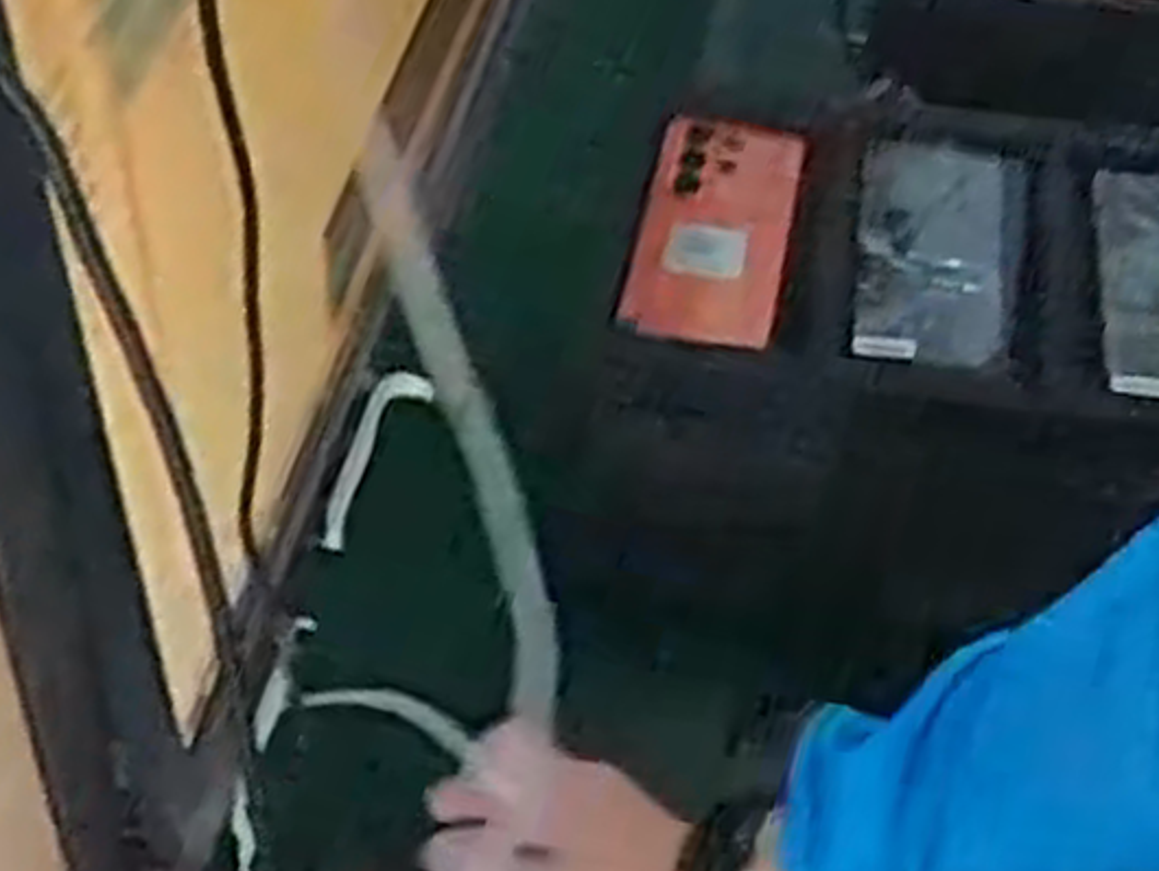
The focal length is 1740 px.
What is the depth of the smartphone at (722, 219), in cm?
88.4
